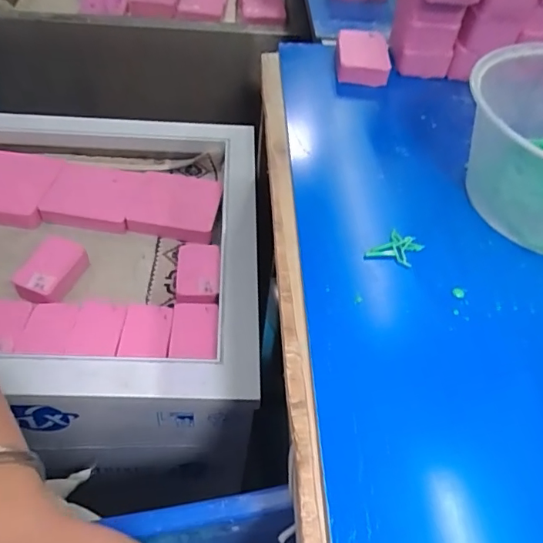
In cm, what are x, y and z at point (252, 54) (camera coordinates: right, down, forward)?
(-3.0, -33.4, 75.0)

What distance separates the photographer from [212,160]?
0.654 meters

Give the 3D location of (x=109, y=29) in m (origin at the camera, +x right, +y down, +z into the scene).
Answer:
(-0.231, -0.344, 0.684)

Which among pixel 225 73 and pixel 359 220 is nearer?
pixel 359 220

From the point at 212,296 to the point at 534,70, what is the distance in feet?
1.090

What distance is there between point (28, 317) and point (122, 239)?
0.144 meters

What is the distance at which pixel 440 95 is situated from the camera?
455 mm

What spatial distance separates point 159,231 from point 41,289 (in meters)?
0.148

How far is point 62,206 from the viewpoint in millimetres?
558

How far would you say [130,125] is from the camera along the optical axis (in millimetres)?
640

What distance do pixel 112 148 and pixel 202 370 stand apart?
365mm

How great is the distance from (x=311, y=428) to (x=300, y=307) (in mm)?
72

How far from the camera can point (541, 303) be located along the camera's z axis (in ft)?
0.979

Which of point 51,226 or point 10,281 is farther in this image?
point 51,226

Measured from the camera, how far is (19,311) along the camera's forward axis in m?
0.469

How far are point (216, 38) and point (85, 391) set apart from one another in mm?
552

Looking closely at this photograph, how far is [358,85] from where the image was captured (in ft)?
1.473

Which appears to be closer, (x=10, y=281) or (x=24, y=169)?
(x=10, y=281)

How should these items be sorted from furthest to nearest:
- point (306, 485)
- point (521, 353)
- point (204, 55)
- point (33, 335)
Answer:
point (204, 55) → point (33, 335) → point (521, 353) → point (306, 485)

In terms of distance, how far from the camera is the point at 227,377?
0.416 metres

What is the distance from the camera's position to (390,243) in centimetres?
31.6

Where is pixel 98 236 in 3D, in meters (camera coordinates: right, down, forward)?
(-0.205, -0.041, 0.564)

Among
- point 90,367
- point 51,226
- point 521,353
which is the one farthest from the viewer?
point 51,226
